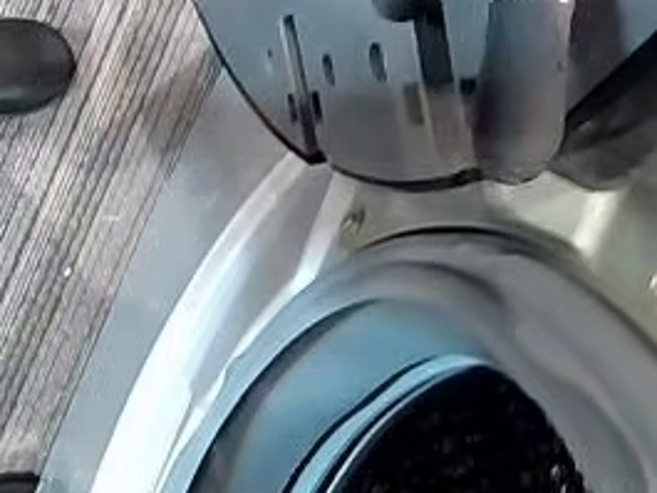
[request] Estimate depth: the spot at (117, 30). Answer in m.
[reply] roughly 0.603 m
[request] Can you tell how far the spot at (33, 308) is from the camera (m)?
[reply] roughly 0.622 m
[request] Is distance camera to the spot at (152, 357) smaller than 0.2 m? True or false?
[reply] false
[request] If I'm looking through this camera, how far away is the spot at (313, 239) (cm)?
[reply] roughly 34.6 cm
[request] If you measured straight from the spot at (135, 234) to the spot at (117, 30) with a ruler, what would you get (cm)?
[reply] roughly 16.2 cm
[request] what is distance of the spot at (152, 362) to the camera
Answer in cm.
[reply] roughly 43.1 cm
